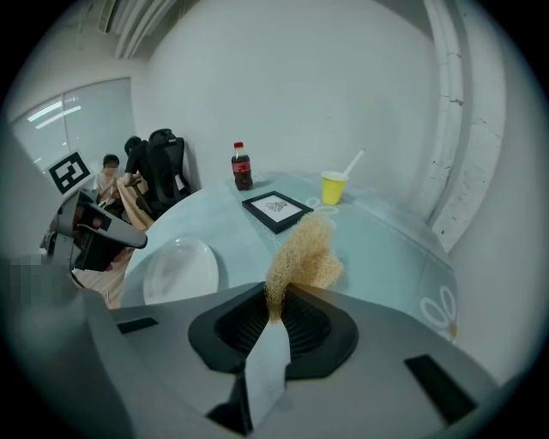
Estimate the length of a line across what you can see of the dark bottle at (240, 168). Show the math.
Actual span ≈ 15.8 cm
Edge pixels: (237, 142), (244, 190)
Span in pixels = √((244 - 237)² + (190 - 142)²) = 49 px
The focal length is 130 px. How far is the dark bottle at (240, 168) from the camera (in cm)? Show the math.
Distance from the camera = focal length × actual span / span in pixels = 130 × 15.8 / 49 = 41.9 cm
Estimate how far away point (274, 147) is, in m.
0.776
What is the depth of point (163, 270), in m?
0.171
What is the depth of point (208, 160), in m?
1.110
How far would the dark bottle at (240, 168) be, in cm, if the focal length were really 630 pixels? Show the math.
Distance from the camera = focal length × actual span / span in pixels = 630 × 15.8 / 49 = 203.1 cm
